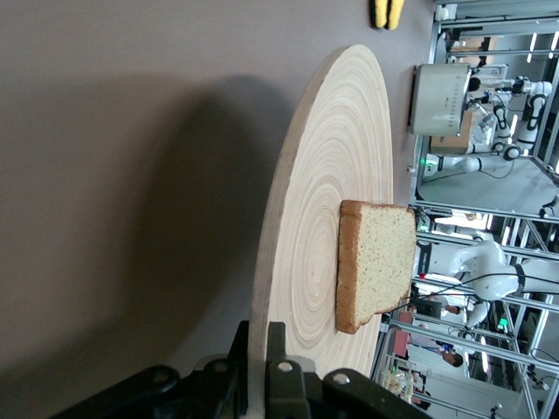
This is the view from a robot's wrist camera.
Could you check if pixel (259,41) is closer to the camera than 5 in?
No

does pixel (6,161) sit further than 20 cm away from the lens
No

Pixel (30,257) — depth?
Roughly 12.5 cm

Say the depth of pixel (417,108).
Roughly 120.9 cm

